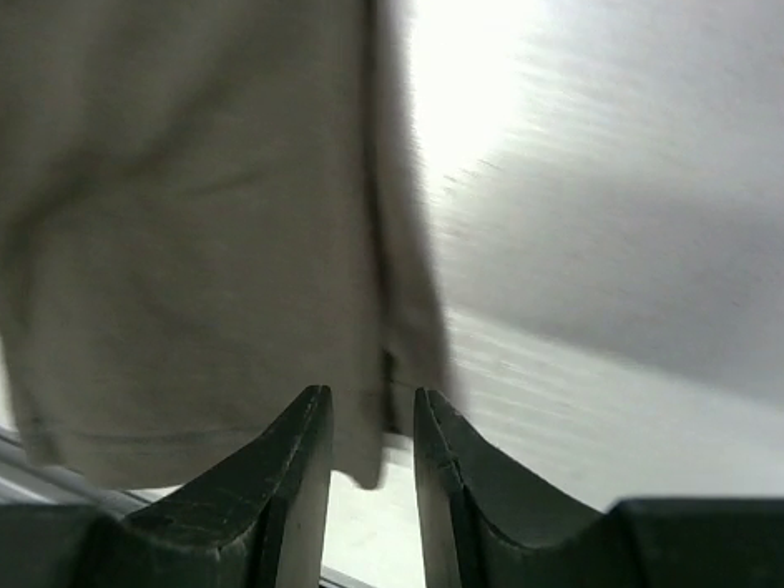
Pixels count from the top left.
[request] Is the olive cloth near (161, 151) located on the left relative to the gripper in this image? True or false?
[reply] true
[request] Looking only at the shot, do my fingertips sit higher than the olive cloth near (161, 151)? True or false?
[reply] false
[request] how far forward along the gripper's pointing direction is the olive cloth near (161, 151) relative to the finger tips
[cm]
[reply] 6.6
